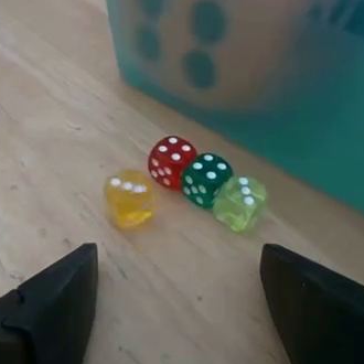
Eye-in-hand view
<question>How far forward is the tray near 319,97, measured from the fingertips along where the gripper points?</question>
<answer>Something like 2.1 centimeters.</answer>
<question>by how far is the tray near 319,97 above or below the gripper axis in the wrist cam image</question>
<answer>Approximately 4.6 centimeters up.</answer>
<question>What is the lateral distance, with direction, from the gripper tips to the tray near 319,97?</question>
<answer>Roughly 4.4 centimeters to the right.</answer>
